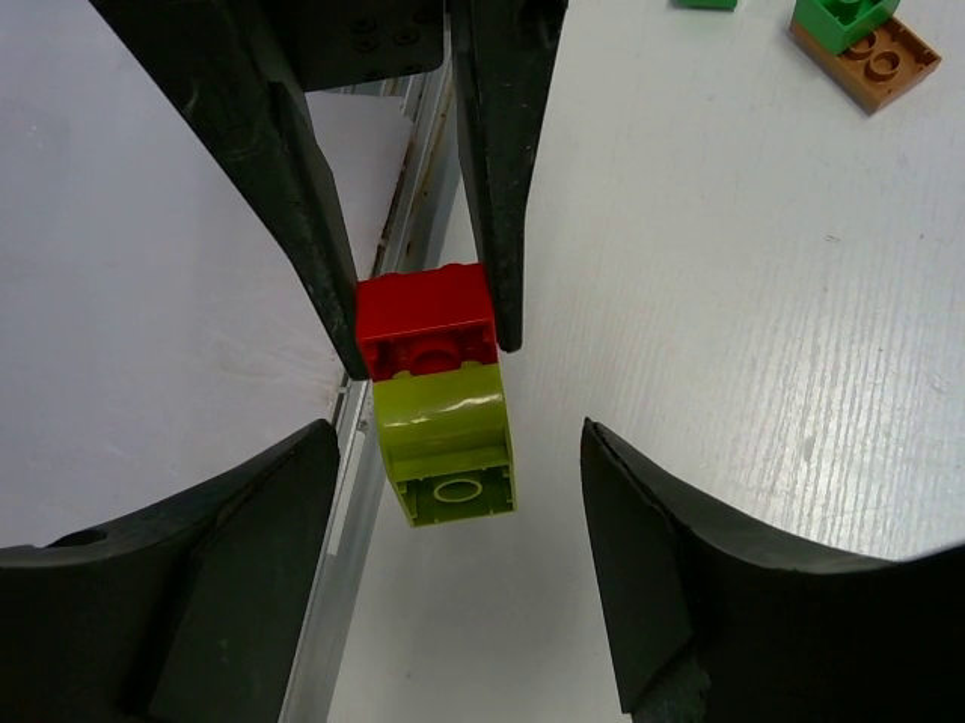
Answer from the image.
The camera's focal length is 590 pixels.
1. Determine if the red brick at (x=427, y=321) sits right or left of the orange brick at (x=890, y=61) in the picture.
Left.
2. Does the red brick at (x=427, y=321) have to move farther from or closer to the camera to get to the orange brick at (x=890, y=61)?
Farther.
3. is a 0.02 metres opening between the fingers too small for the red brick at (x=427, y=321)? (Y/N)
Y.
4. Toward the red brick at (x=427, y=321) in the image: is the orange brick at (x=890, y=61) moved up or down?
Down.
